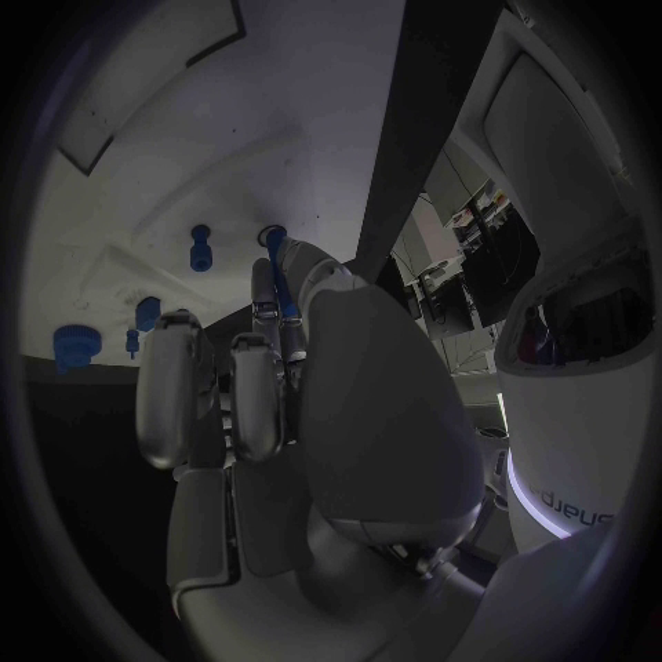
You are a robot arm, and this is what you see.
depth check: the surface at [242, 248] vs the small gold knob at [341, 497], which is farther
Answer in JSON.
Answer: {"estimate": null}
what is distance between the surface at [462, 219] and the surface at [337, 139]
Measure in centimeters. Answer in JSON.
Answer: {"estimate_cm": 111}
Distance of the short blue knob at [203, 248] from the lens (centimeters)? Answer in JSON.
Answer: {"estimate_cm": 9}
